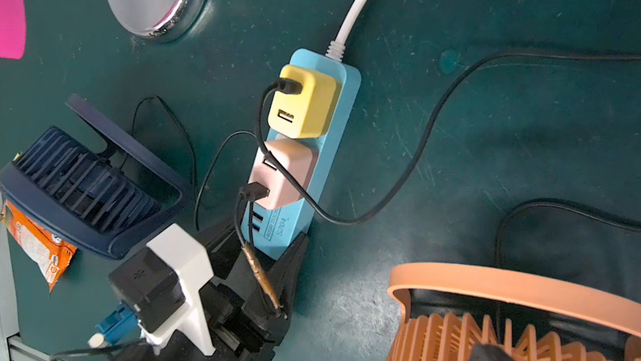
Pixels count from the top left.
[request] Measure the width of the yellow adapter at (301, 112) from the image.
[reply] approx. 0.046 meters
[request] The navy desk fan at (63, 183) — depth?
[reply] approx. 0.304 meters
[request] Give me the depth of the yellow adapter at (301, 112).
[reply] approx. 0.234 meters
